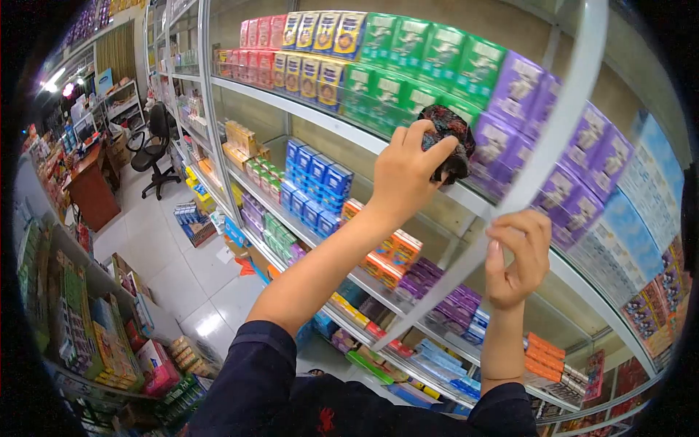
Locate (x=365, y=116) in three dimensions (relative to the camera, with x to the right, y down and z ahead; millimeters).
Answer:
(14, -154, 306)

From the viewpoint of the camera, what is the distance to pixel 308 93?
1.120 feet

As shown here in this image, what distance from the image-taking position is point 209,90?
545mm

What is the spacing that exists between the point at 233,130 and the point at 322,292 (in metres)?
0.727

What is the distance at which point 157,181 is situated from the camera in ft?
5.734

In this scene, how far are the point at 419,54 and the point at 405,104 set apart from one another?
7.4 cm

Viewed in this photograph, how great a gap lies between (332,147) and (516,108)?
75.1 centimetres

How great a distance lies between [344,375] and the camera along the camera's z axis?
1043mm

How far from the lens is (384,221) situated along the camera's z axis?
24.3 centimetres

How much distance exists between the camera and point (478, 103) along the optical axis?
8.21 inches

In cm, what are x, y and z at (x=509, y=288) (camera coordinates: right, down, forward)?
(13.4, 5.9, 15.6)

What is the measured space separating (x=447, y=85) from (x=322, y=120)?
0.211 meters

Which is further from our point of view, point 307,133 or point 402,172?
point 307,133

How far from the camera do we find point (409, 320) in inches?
19.96

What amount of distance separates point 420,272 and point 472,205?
0.273 m

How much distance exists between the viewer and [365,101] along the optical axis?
11.32 inches

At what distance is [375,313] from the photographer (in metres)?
0.958

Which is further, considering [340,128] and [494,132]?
[340,128]

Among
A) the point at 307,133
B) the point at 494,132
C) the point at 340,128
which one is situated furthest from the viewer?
the point at 307,133

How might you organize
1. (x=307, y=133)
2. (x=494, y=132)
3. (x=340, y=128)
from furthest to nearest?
(x=307, y=133) → (x=340, y=128) → (x=494, y=132)

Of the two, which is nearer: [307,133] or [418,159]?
[418,159]

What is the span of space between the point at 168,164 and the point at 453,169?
281.7cm

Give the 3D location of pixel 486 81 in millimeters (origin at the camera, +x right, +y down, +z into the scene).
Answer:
(147, -156, 184)
